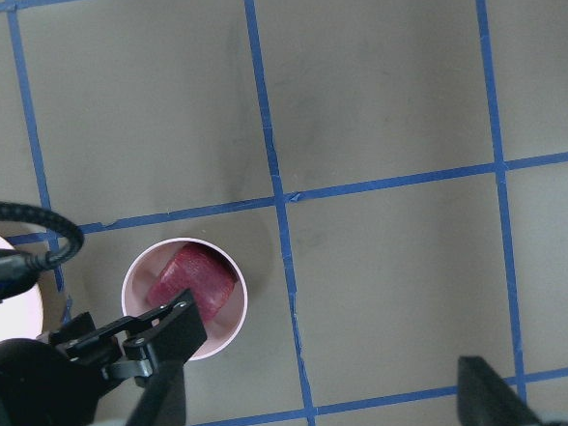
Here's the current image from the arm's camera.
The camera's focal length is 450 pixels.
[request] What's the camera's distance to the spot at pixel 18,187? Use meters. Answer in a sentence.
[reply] The depth is 0.465 metres.
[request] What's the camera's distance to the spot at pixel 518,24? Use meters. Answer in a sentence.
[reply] The depth is 0.453 metres.
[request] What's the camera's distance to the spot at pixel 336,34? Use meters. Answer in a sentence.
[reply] The depth is 0.453 metres.
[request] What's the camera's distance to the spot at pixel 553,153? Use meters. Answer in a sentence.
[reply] The depth is 0.467 metres.
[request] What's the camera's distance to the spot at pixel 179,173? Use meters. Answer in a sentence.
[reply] The depth is 0.466 metres.
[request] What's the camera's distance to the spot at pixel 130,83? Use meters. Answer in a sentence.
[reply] The depth is 0.456 metres.
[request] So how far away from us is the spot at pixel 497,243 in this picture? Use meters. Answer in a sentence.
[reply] It's 0.475 metres away.
